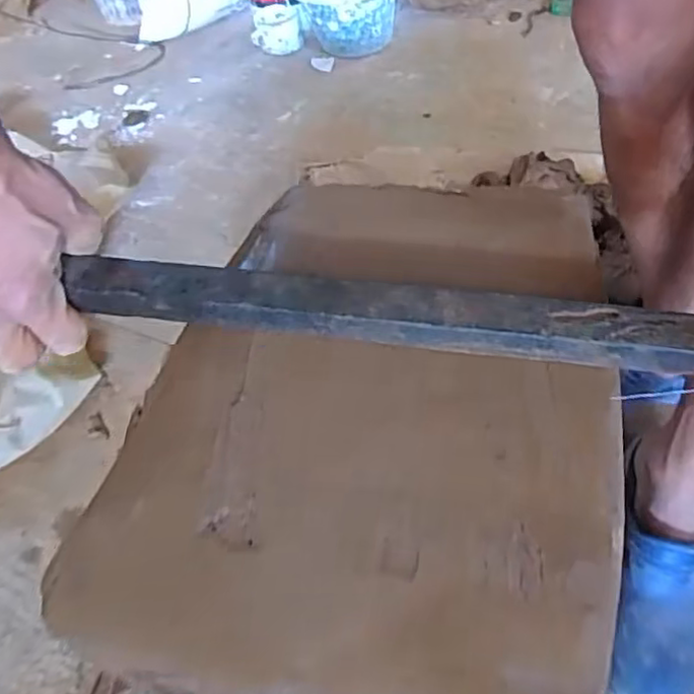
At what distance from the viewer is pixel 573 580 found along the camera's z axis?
0.296 meters

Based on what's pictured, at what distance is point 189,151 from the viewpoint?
119.8 cm

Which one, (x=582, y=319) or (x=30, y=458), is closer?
(x=582, y=319)

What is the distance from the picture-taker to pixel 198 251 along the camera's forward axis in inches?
41.12

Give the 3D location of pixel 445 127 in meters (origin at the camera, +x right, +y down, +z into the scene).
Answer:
(0.184, -0.407, 1.106)

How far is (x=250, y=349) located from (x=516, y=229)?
0.644 ft

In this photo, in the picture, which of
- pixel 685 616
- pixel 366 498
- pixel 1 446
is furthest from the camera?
pixel 1 446

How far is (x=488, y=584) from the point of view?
11.94 inches

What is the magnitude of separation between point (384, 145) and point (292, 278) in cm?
76.7

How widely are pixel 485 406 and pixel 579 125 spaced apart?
2.987 feet

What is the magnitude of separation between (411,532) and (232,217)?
83.1 cm

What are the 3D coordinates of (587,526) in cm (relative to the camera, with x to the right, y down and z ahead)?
(11.8, 8.5, 30.5)

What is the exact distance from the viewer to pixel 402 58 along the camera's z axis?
1266 mm

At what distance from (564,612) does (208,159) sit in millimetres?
1049

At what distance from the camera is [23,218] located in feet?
1.255

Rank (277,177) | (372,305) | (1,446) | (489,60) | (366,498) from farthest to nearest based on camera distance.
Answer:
(489,60), (277,177), (1,446), (372,305), (366,498)

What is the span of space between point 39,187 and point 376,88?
3.115 feet

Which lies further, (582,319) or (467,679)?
(582,319)

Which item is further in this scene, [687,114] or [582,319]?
[687,114]

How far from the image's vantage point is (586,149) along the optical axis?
40.29 inches

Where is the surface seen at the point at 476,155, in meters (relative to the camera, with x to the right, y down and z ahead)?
(0.228, -0.337, 1.050)

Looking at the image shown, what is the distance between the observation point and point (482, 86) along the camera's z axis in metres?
1.189

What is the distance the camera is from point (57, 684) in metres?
0.732
